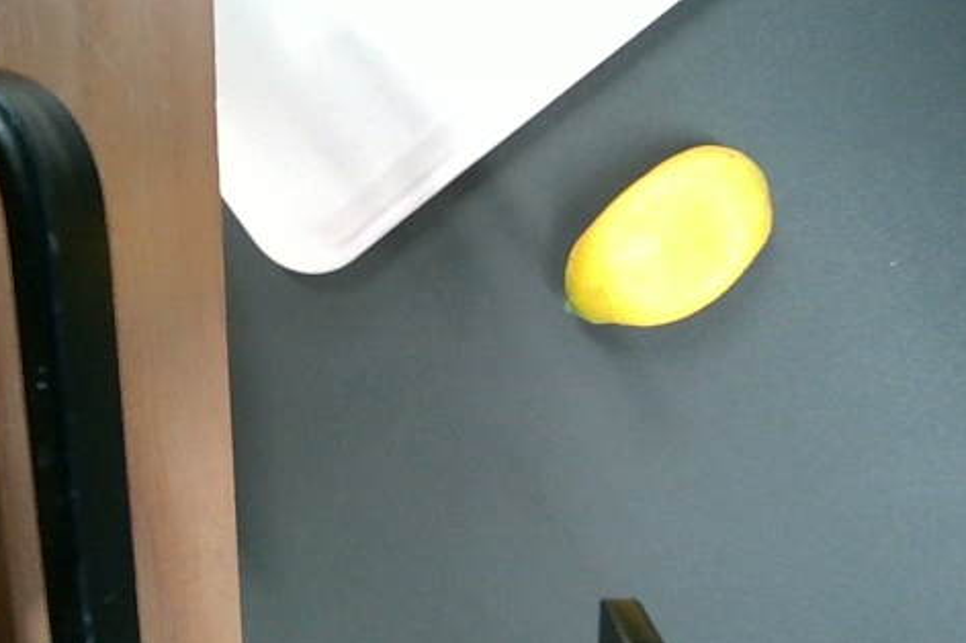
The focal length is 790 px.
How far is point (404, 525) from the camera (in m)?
0.40
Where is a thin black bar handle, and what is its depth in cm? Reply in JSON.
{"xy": [27, 136], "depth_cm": 9.7}
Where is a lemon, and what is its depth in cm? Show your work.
Location: (678, 238)
Endpoints: (592, 323), (753, 162)
Span in the image = sqrt((753 - 592)^2 + (323 - 162)^2) = 228 px
Actual span: about 8.3 cm
Distance = focal length * actual span / span in the image = 790 * 8.3 / 228 = 28.8 cm
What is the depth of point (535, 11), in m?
0.32
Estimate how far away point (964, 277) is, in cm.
30.3
